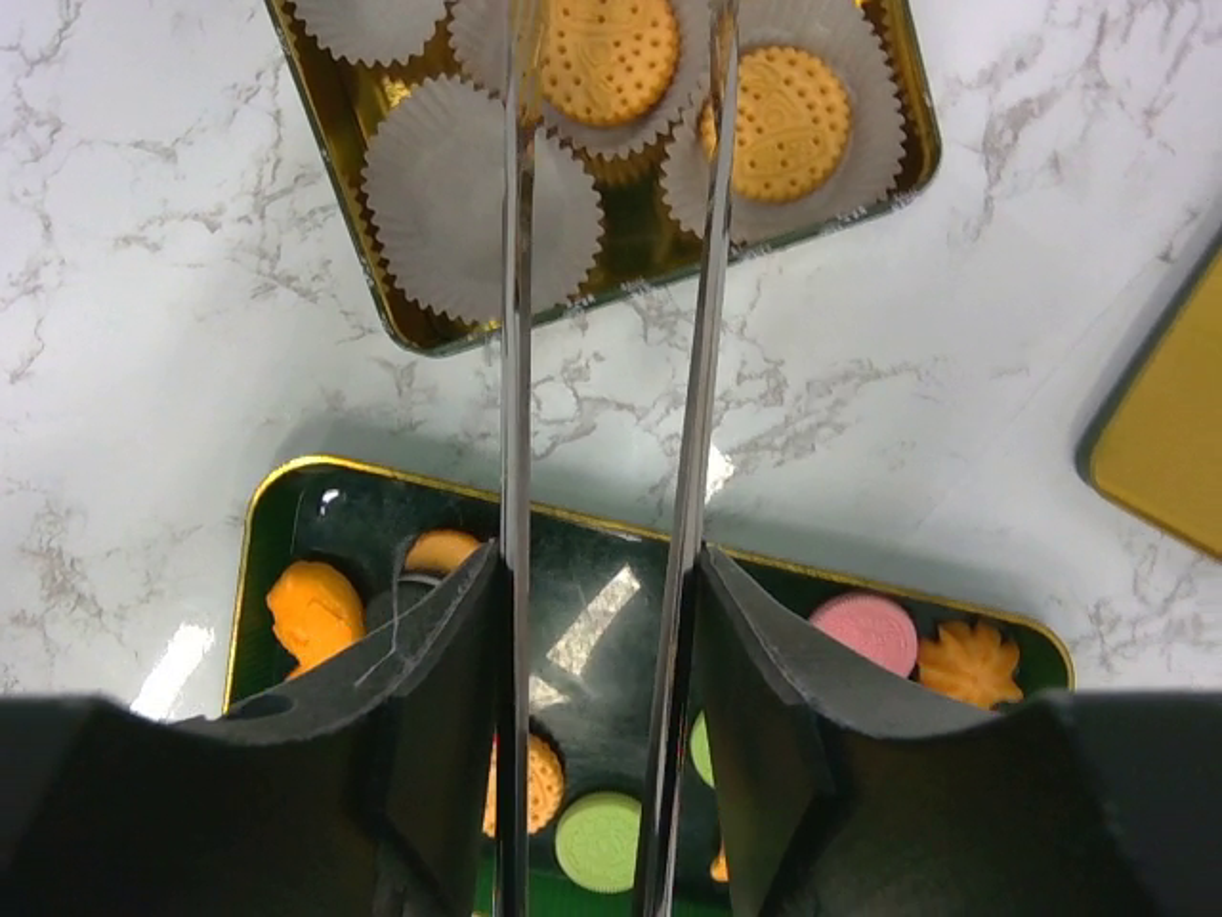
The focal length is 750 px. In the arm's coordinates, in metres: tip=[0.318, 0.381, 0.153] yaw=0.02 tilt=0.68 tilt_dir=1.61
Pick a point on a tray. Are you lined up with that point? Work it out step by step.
Tray: pixel (350, 96)
Where the gripper would land if lowered vertically: (607, 449)
Gap right in the picture ≈ -0.082 m
Gap up in the picture ≈ 0.120 m
Picture right, in the arm's axes = (cos(yaw), sin(yaw)) = (cos(0.02), sin(0.02)) = (1.000, 0.020)
Picture up, in the arm's axes = (-sin(yaw), cos(yaw)) = (-0.020, 1.000)
Move = gap right * picture right + gap up * picture up = -0.082 * (1.000, 0.020) + 0.120 * (-0.020, 1.000) = (-0.084, 0.118) m
New position = tip + move = (0.318, 0.381) + (-0.084, 0.118) = (0.234, 0.499) m
Length of the move = sqrt((-0.084)^2 + 0.118^2) = 0.145 m
Lined up (within 0.02 m)? 0.145 >= 0.02, so no
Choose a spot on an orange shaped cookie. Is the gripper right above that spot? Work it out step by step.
Orange shaped cookie: pixel (969, 663)
Where the gripper would land if lowered vertically: (607, 449)
Gap right in the picture ≈ 0.139 m
Gap up in the picture ≈ -0.082 m
Picture right, in the arm's axes = (cos(yaw), sin(yaw)) = (cos(0.02), sin(0.02)) = (1.000, 0.020)
Picture up, in the arm's axes = (-sin(yaw), cos(yaw)) = (-0.020, 1.000)
Move = gap right * picture right + gap up * picture up = 0.139 * (1.000, 0.020) + (-0.082) * (-0.020, 1.000) = (0.141, -0.079) m
New position = tip + move = (0.318, 0.381) + (0.141, -0.079) = (0.459, 0.302) m
Length of the move = sqrt(0.141^2 + (-0.079)^2) = 0.162 m
Lined up (within 0.02 m)? 0.162 >= 0.02, so no
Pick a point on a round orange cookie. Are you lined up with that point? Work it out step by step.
Round orange cookie: pixel (795, 113)
Where the gripper would land if lowered vertically: (607, 449)
Gap right in the picture ≈ 0.061 m
Gap up in the picture ≈ 0.114 m
Picture right, in the arm's axes = (cos(yaw), sin(yaw)) = (cos(0.02), sin(0.02)) = (1.000, 0.020)
Picture up, in the arm's axes = (-sin(yaw), cos(yaw)) = (-0.020, 1.000)
Move = gap right * picture right + gap up * picture up = 0.061 * (1.000, 0.020) + 0.114 * (-0.020, 1.000) = (0.059, 0.115) m
New position = tip + move = (0.318, 0.381) + (0.059, 0.115) = (0.377, 0.496) m
Length of the move = sqrt(0.059^2 + 0.115^2) = 0.129 m
Lined up (within 0.02 m)? 0.129 >= 0.02, so no
